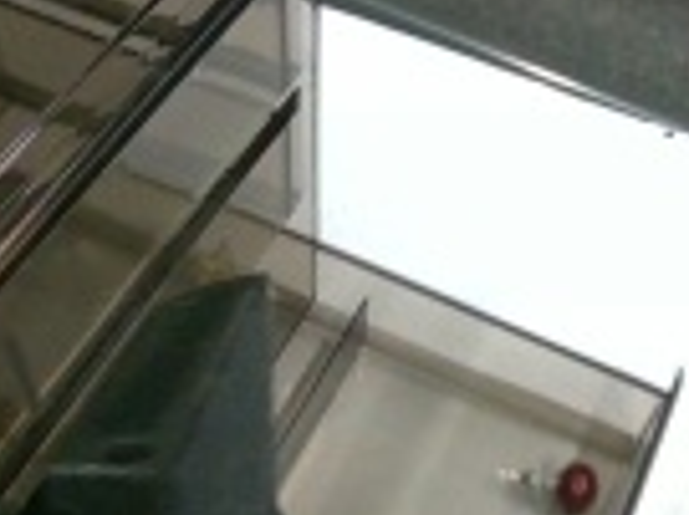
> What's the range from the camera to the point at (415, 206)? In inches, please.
It's roughly 10.9 in from the lens.
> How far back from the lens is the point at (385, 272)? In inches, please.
The camera is 9.7 in from the point at (385, 272).
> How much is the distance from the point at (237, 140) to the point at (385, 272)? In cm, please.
It comes to 6.9 cm.
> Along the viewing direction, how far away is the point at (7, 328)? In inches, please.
It's about 5.6 in away.
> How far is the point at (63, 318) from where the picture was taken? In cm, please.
I'd say 15.6 cm.
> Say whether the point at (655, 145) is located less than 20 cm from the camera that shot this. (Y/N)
N.
